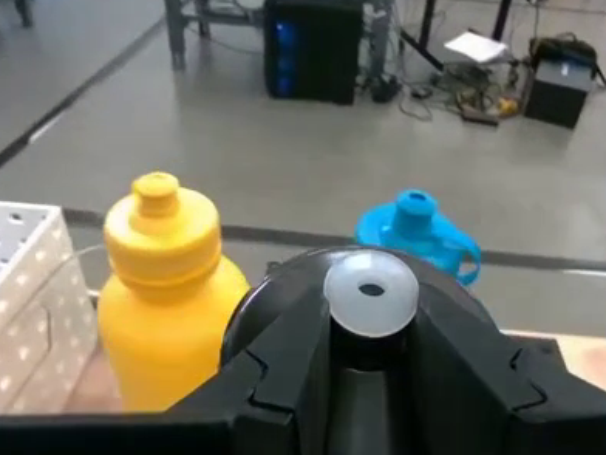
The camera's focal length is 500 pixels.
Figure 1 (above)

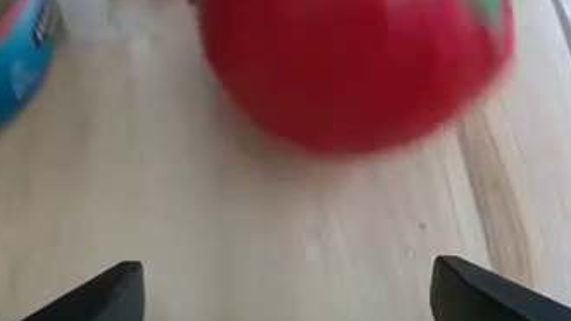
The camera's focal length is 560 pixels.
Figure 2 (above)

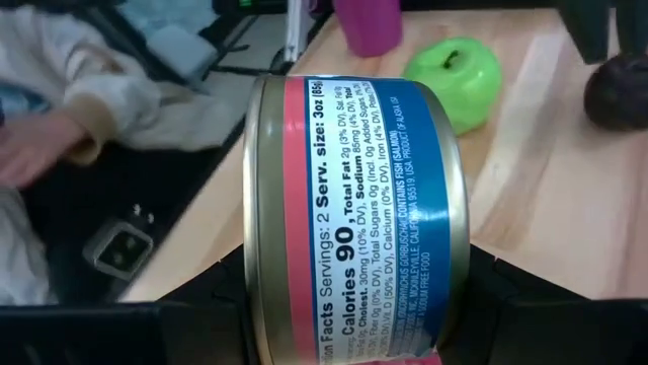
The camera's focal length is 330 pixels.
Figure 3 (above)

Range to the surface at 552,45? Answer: About 0.33 metres
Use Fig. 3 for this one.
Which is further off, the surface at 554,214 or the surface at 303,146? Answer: The surface at 554,214
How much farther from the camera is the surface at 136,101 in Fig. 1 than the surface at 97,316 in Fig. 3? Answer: 2.56 metres
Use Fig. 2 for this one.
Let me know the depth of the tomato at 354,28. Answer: About 0.10 metres
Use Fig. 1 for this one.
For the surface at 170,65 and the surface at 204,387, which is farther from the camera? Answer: The surface at 170,65
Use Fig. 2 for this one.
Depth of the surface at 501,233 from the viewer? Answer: About 0.15 metres
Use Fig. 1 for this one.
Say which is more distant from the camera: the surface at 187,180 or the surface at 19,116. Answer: The surface at 19,116
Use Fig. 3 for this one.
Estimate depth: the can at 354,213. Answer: About 0.07 metres
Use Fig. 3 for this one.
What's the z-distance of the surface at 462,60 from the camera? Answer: About 0.26 metres
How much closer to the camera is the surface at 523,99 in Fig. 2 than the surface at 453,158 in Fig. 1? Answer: 2.16 metres
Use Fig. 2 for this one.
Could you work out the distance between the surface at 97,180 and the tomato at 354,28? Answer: About 0.08 metres
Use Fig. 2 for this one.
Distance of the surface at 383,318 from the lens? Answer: About 0.14 metres
